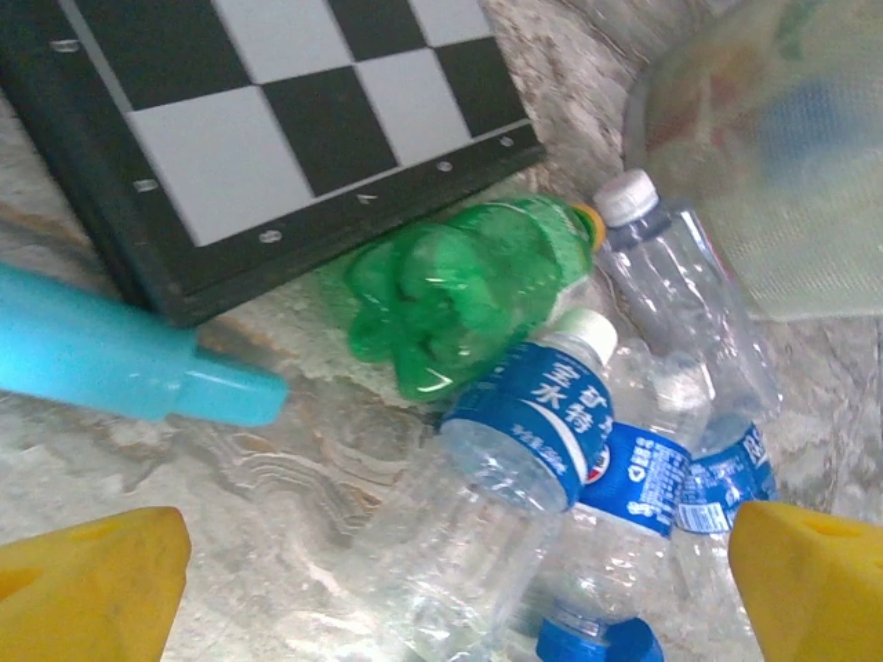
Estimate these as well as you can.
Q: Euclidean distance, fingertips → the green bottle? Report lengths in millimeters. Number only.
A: 96
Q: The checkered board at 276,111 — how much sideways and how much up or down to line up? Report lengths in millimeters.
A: 58 left; 61 up
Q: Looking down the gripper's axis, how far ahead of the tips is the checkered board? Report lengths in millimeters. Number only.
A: 119
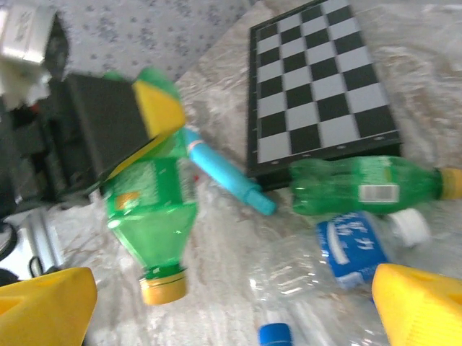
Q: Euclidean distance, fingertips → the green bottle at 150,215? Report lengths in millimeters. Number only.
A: 98
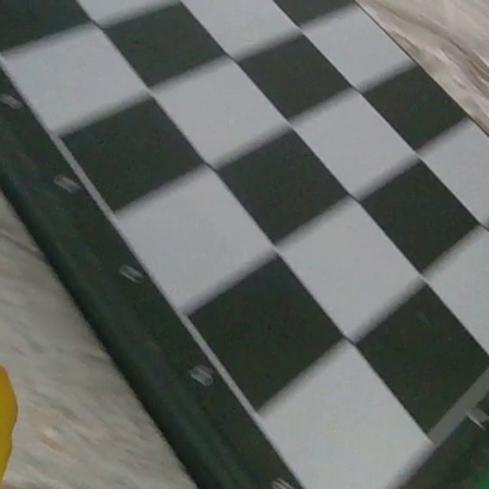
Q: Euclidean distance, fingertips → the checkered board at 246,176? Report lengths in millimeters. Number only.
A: 133
